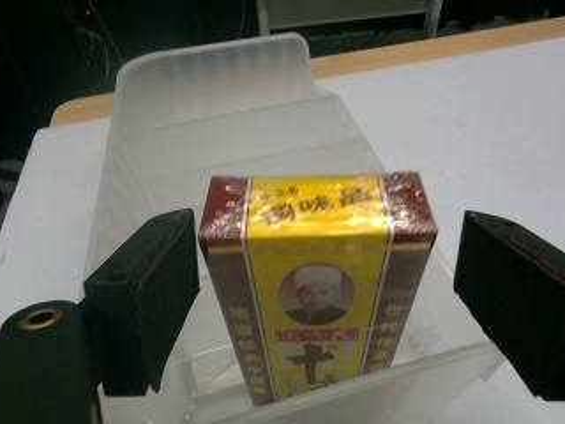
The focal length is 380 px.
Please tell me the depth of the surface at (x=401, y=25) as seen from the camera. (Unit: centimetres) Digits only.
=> 181.9
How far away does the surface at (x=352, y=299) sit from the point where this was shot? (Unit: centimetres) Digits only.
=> 11.0
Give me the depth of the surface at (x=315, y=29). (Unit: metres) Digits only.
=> 1.810
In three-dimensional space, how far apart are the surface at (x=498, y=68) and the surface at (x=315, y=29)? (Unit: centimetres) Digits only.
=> 158.3
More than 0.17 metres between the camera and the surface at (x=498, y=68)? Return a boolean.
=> true
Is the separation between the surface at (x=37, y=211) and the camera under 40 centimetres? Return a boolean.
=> true
